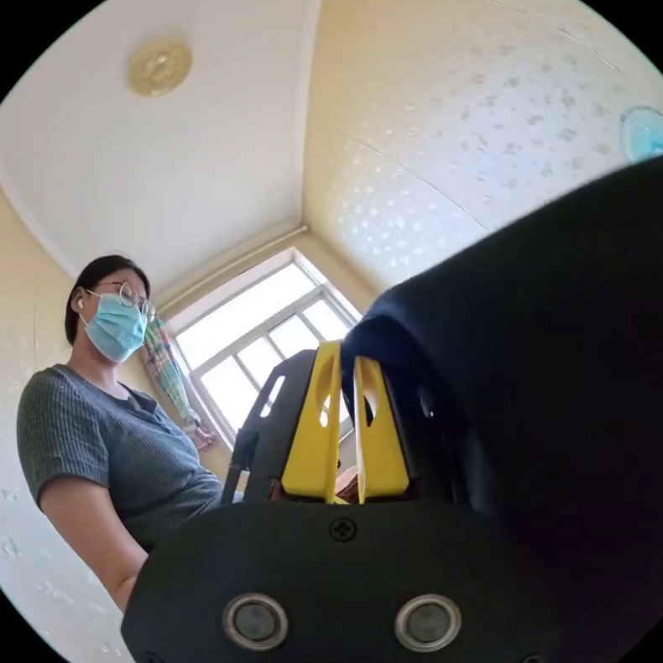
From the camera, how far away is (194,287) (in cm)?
219.9

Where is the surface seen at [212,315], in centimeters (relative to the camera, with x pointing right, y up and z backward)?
(-126.9, 17.7, -233.4)

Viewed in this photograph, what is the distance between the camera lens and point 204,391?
6.424 feet

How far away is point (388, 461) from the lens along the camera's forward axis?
6.2 centimetres

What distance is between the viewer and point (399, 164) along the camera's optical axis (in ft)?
4.054

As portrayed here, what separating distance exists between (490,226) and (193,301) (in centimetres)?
253.1

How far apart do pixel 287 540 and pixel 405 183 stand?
1.667 m

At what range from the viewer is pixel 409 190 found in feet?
4.270

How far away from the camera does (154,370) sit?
5.745 ft

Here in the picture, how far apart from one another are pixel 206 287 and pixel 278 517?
2595 mm

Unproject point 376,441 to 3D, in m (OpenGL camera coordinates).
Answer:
(0.014, -0.035, -0.068)

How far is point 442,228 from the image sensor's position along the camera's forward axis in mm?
1271

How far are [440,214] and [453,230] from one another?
0.127 meters

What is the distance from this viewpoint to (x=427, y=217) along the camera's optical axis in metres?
1.316

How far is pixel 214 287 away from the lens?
7.352 feet

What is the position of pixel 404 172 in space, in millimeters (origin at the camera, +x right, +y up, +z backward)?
(445, 1004, -1242)
